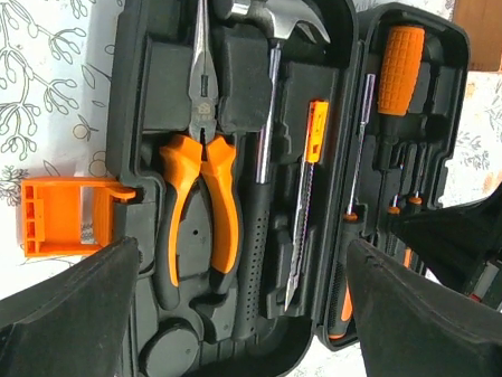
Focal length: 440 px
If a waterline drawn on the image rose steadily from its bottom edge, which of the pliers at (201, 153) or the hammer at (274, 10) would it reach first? the pliers
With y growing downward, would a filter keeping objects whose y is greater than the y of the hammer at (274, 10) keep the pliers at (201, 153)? yes
